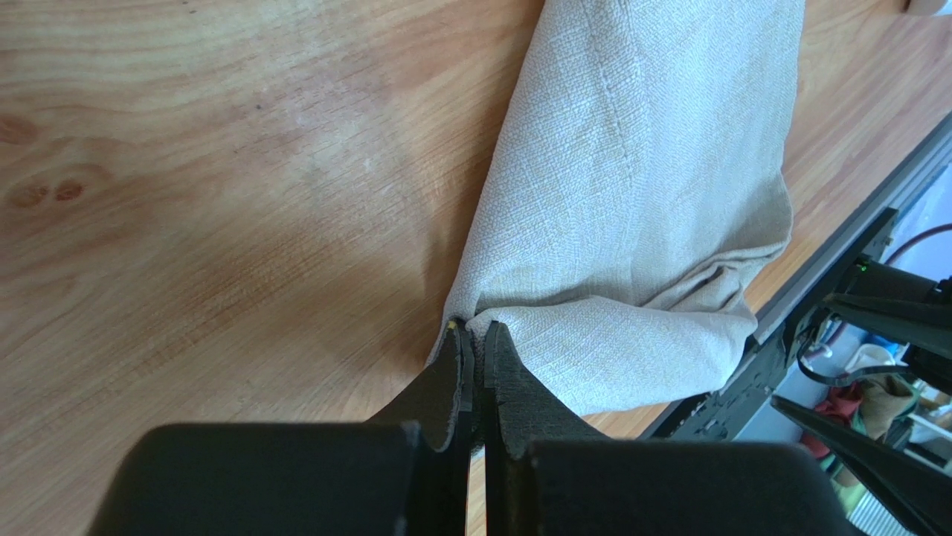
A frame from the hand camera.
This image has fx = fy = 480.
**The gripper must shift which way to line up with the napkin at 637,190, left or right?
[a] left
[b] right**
b

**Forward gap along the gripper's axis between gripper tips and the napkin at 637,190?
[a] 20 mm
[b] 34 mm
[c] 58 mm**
c

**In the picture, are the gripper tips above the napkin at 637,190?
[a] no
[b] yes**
a

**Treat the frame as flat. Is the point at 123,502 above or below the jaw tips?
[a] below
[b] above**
a

